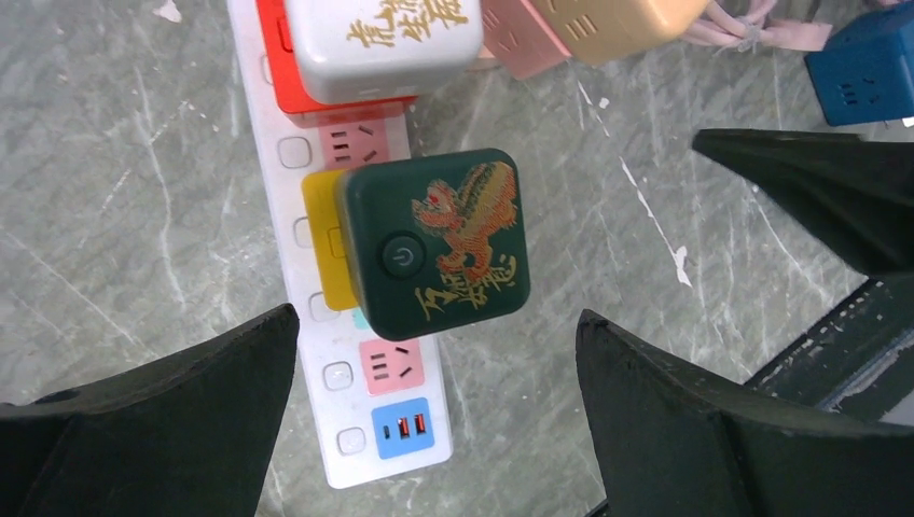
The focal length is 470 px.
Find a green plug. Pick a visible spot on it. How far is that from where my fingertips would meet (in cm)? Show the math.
Where the fingertips would meet: at (436, 316), depth ≈ 14.9 cm
Green plug: at (438, 242), depth ≈ 14.6 cm
Forward = object depth - fingertip depth = 14.6 - 14.9 = -0.3 cm
Right of the fingertips ≈ 0.1 cm
Down from the fingertips ≈ -2.3 cm
Straight-line distance = sqrt(forward^2 + right^2 + down^2) = sqrt((-0.3)^2 + 0.1^2 + (-2.3)^2) = 2.3 cm
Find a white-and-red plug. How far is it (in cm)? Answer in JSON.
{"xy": [371, 49], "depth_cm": 13.2}
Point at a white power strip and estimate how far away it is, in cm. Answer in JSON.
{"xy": [343, 415], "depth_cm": 27.1}
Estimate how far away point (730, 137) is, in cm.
16.6
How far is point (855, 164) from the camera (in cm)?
13.3
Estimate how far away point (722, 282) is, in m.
0.354
